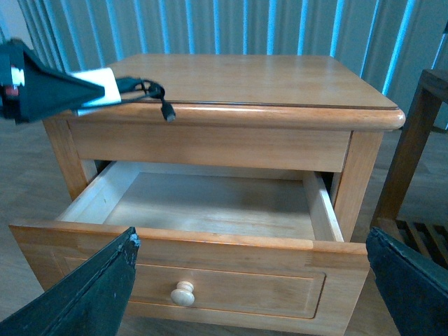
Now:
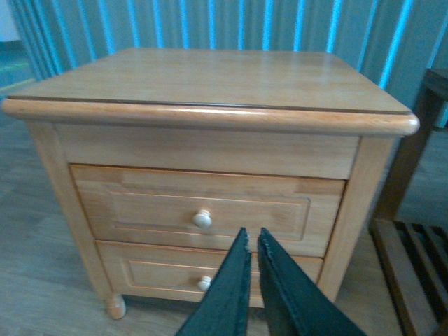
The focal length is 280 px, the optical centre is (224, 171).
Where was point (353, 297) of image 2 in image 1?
hidden
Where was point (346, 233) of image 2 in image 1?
[343, 225]
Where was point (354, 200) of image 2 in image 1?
[348, 193]
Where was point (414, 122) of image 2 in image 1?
[401, 116]
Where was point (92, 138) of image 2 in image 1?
[103, 135]
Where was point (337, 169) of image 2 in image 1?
[331, 162]
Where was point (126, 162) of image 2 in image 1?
[134, 158]
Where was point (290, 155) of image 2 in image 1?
[286, 150]
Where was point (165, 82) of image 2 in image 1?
[170, 84]
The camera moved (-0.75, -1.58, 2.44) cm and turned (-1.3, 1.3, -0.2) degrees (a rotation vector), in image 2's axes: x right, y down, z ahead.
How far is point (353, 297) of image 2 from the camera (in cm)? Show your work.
In image 1: hidden, so can't triangulate
Depth by eye: about 65.1 cm
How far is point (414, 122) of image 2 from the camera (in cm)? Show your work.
In image 1: (401, 116)
Lens distortion: small
Without the rotation = (401, 116) rotated by (1.3, -1.3, 0.2) degrees = (393, 111)
Disparity in x = 393 - 414 = -21 px
Pixels from centre = 393 - 224 = 169 px
Depth = (focal length * move right - pixels from centre * move ahead) / disparity = (280 * (-0.75) - 169 * 2.44) / (-21) = (-210 - 412.36) / (-21) = -622.36 / (-21) = 29.6 cm
